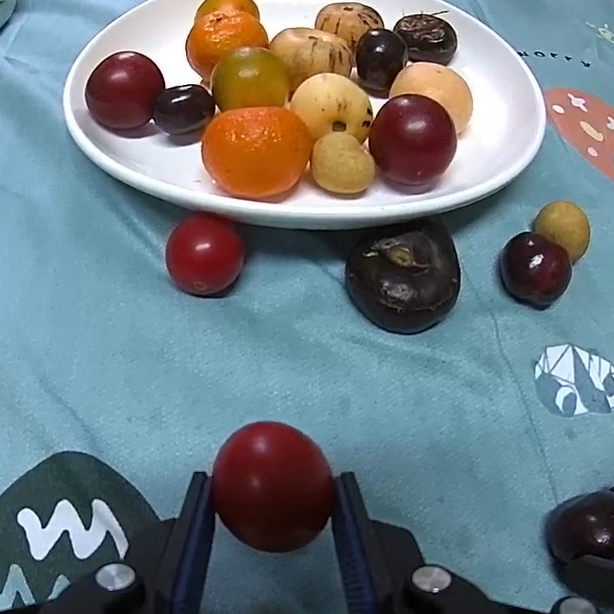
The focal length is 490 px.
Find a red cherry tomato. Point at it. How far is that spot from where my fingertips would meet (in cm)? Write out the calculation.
Where the fingertips would meet: at (270, 488), depth ≈ 13.1 cm
Red cherry tomato: at (272, 486), depth ≈ 10.7 cm
Forward = object depth - fingertip depth = 10.7 - 13.1 = -2.4 cm
Right of the fingertips ≈ 0.1 cm
Down from the fingertips ≈ -0.7 cm
Distance = √(forward² + right² + down²) = √((-2.4)² + 0.1² + (-0.7)²) = 2.5 cm
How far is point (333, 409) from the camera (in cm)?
17.1
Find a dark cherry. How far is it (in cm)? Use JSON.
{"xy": [535, 268], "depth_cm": 17.7}
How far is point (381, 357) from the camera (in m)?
0.179
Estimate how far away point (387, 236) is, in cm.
18.1
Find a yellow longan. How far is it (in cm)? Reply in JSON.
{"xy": [561, 229], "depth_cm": 18.6}
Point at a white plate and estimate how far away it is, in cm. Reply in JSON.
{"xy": [498, 123], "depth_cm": 22.3}
